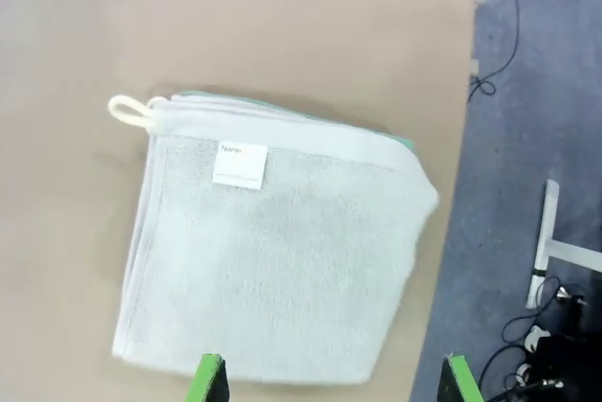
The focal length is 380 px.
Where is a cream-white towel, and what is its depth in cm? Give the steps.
Pixel: (274, 234)
Edge pixels: (252, 380), (277, 107)
Size in the image = √((277 - 252)² + (380 - 107)²) = 274 px
Actual size ≈ 19.0 cm
Distance from the camera = focal length · actual size / size in the image = 380 · 19.0 / 274 = 26.4 cm
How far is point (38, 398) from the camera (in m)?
0.26
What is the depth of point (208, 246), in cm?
23.6
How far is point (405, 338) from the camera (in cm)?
31.2
